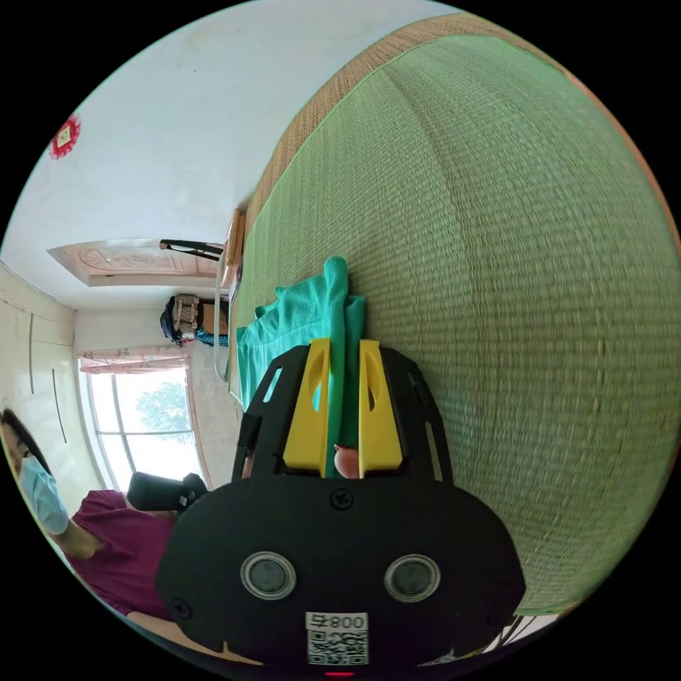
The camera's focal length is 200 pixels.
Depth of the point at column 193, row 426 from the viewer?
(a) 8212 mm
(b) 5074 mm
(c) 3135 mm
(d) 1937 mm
c

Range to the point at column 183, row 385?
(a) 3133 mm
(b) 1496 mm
a

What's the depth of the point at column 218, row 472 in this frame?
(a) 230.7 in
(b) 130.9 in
b

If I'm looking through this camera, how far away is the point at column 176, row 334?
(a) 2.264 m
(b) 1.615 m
a

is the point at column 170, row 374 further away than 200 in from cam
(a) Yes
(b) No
b

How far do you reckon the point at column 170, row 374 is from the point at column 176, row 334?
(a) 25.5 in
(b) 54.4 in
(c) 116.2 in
b

